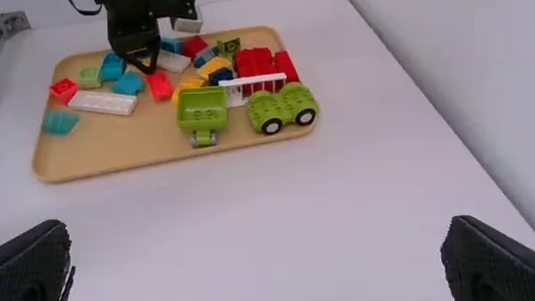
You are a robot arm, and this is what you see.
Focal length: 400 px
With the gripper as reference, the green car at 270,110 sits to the right.
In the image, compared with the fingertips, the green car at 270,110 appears higher.
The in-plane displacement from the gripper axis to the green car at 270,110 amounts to 15 millimetres right and 179 millimetres down.
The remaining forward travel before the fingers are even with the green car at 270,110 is 402 millimetres.
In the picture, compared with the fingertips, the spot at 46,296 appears lower.
